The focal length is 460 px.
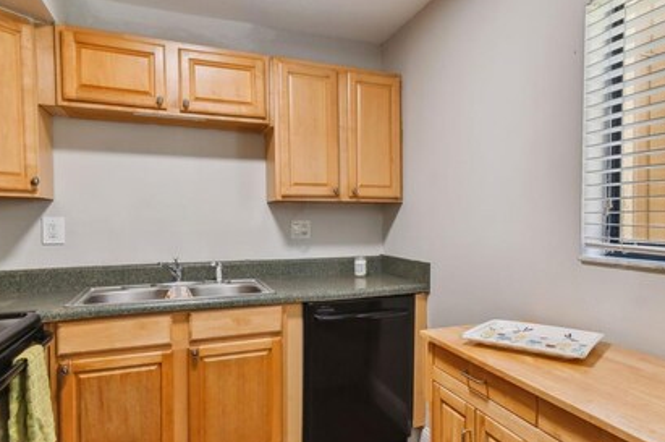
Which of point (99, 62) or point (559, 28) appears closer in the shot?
point (559, 28)

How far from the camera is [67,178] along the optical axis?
101 inches

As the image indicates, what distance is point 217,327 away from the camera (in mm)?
2186

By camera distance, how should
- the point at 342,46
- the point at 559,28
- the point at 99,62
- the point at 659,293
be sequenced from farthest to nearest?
the point at 342,46, the point at 99,62, the point at 559,28, the point at 659,293

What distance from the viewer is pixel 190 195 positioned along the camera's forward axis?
2757mm

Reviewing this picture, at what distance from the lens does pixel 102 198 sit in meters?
2.63

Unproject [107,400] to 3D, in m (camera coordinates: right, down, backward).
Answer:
(-0.92, 0.74, -2.08)

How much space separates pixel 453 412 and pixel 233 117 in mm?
1816

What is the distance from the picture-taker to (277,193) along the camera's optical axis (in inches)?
104

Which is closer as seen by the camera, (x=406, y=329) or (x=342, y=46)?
(x=406, y=329)

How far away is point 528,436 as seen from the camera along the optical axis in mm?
1133

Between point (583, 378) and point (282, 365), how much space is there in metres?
1.50

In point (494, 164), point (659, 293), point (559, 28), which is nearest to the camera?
point (659, 293)

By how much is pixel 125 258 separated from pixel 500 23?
225cm

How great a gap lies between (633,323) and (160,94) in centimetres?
228

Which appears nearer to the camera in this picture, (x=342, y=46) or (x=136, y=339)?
(x=136, y=339)

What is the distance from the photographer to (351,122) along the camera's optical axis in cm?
269

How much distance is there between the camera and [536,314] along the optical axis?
5.53ft

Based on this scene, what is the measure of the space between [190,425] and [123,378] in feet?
1.18

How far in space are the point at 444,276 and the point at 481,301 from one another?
332mm

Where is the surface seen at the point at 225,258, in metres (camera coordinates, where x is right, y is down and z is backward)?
(-0.61, 0.21, -2.83)

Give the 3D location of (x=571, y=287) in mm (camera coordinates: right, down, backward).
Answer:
(842, 232, -1523)

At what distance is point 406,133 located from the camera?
274 centimetres
